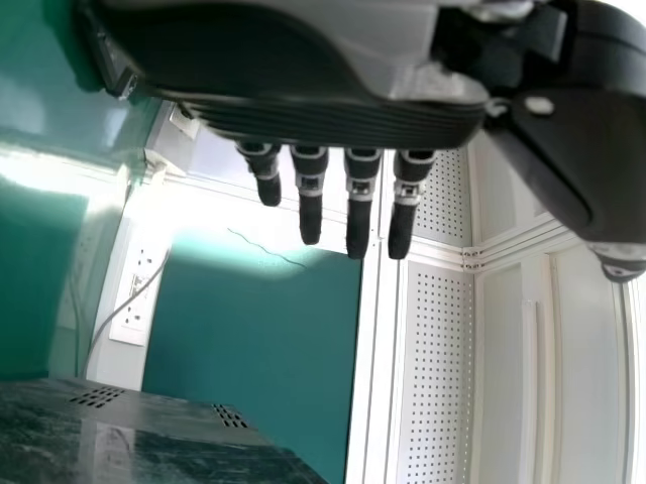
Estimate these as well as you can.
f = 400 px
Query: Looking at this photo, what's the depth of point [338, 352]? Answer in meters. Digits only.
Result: 0.554
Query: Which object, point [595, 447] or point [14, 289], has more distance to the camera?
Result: point [595, 447]
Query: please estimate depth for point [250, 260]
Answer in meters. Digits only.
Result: 0.535
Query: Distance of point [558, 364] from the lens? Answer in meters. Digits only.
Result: 0.495
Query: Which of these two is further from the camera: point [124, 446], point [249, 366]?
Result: point [249, 366]
